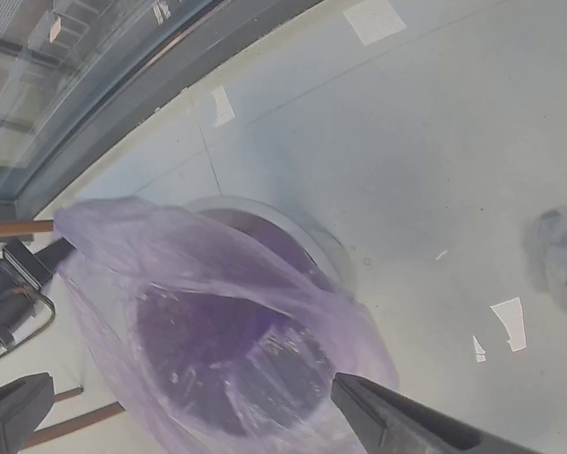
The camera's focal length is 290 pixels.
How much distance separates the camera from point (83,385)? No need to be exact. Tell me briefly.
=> The camera is 26 inches from point (83,385).
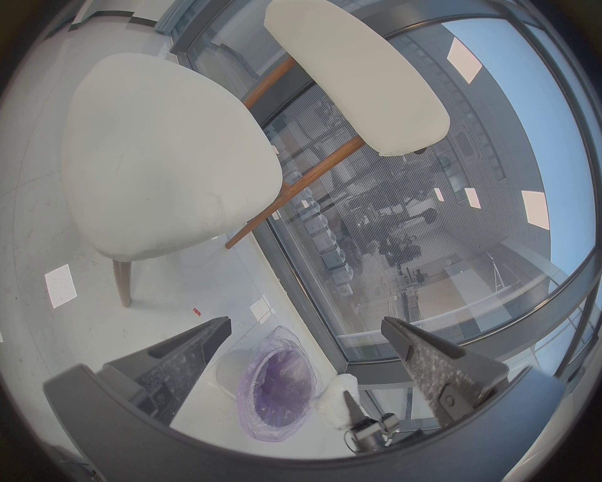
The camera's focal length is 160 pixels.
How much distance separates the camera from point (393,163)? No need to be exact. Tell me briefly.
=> The camera is 20 inches from point (393,163).
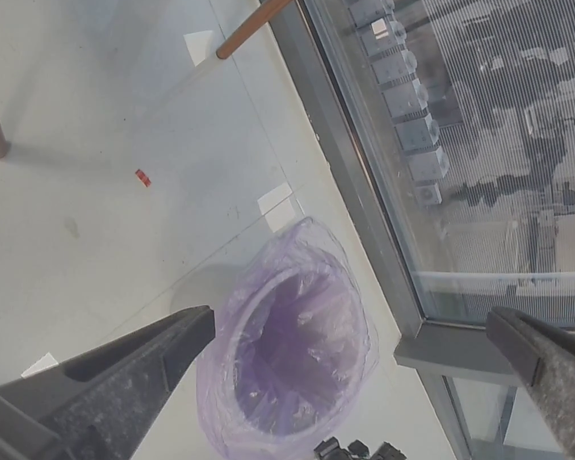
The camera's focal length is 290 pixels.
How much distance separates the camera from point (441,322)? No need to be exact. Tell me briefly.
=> The camera is 35 inches from point (441,322).
